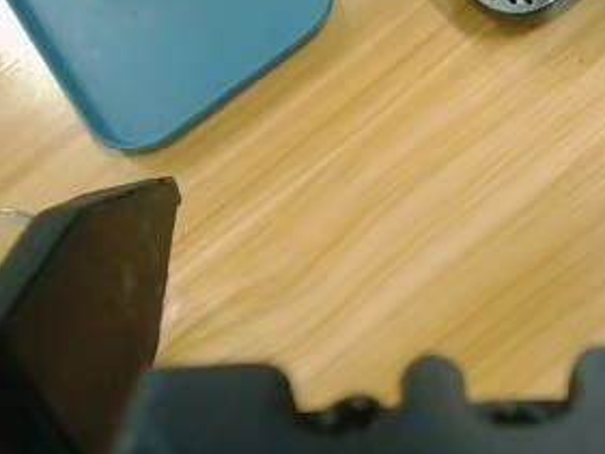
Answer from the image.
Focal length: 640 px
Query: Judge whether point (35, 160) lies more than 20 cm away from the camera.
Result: yep
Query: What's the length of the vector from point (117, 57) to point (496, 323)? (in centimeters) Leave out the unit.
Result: 27.9
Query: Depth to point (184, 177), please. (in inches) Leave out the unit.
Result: 15.4
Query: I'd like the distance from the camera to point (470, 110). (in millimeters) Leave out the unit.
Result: 344
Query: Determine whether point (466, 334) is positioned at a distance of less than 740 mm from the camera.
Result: yep
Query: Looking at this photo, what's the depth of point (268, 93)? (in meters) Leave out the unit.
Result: 0.385
